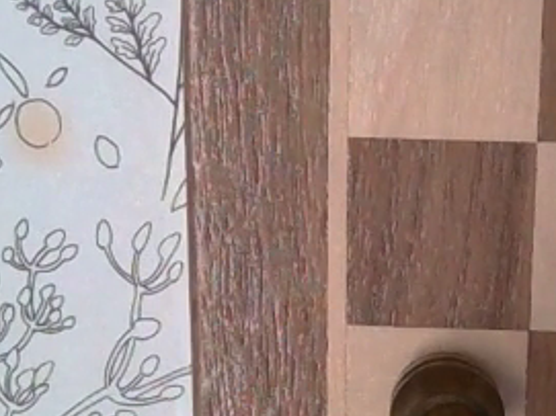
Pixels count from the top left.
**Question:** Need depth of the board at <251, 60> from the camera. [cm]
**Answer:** 14.3 centimetres.

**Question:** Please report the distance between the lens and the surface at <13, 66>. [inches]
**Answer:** 7.0 inches.

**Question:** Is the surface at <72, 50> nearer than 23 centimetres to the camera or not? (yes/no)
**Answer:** Yes.

